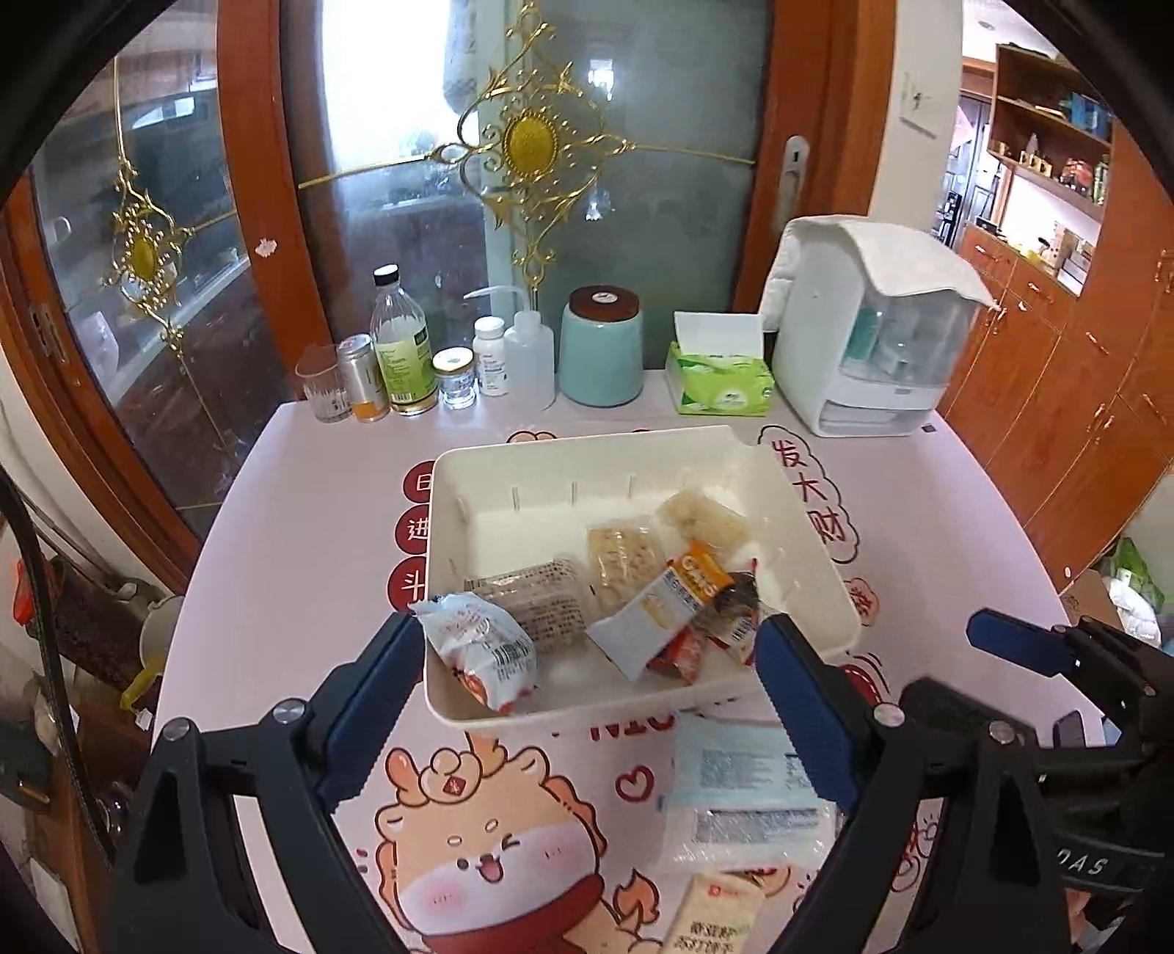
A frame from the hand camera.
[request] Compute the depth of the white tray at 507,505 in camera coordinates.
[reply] 45 cm
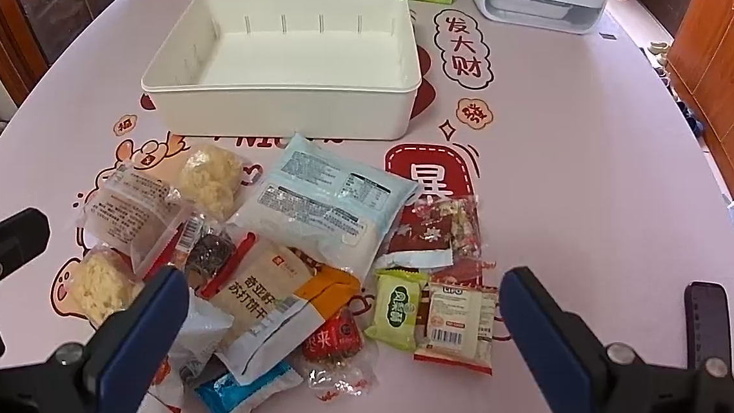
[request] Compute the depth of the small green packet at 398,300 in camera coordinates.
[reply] 32 cm
